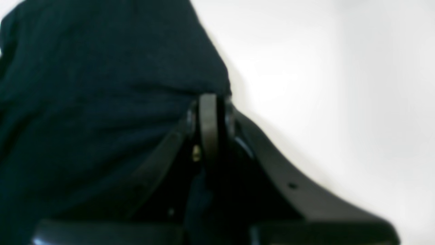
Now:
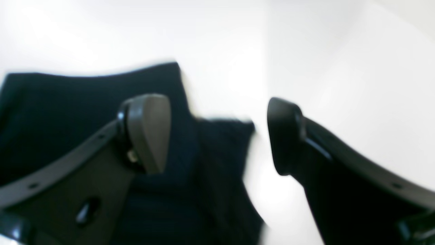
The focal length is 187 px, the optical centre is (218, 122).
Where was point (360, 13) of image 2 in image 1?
out of view
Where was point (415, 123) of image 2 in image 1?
out of view
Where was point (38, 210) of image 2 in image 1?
on the gripper
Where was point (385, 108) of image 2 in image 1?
out of view
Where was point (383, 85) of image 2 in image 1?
out of view
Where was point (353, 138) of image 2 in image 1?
out of view
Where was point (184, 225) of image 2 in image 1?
out of view
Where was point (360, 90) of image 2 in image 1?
out of view
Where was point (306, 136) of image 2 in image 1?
on the gripper
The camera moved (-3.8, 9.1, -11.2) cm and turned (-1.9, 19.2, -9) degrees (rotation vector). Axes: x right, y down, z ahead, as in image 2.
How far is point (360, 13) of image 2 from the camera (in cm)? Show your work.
In image 1: out of view, so can't triangulate
Depth ≈ 28.8 cm
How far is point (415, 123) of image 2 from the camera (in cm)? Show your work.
In image 1: out of view, so can't triangulate
Depth ≈ 28.0 cm
